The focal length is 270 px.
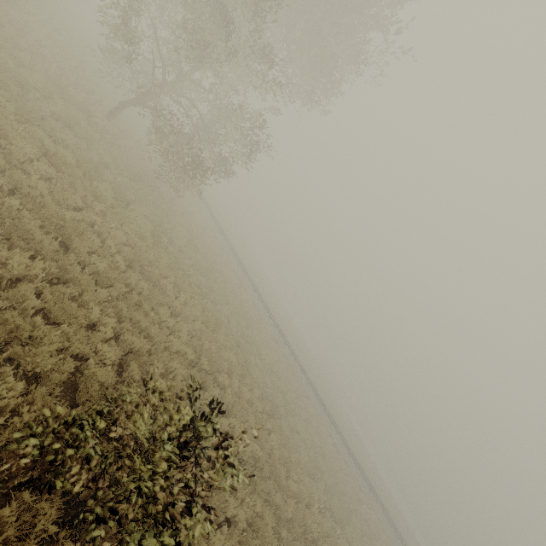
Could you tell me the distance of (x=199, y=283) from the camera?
15.7 m

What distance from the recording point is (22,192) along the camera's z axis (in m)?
6.95

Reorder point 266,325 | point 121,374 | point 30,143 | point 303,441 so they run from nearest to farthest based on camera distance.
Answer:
point 121,374, point 30,143, point 303,441, point 266,325

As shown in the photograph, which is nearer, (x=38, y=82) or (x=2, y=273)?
(x=2, y=273)

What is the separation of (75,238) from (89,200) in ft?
7.43

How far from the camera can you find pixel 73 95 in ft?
43.5

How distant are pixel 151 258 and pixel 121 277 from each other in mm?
2857

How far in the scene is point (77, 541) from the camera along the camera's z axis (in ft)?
13.7

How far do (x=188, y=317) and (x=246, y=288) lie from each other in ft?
49.5

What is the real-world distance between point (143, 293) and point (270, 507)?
27.0 ft

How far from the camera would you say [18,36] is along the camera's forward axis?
1257 cm

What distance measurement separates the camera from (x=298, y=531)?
9.38 metres

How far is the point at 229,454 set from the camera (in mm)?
3570

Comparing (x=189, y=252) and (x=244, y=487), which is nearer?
(x=244, y=487)

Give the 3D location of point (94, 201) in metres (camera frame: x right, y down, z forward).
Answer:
(-6.61, -2.63, 10.09)

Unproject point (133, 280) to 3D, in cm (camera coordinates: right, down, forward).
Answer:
(-459, 24, 899)

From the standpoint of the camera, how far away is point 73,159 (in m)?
9.60

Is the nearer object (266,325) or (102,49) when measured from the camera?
(102,49)

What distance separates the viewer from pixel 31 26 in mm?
14023

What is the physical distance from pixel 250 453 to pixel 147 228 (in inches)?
401

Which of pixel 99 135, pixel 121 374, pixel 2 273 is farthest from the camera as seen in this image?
pixel 99 135
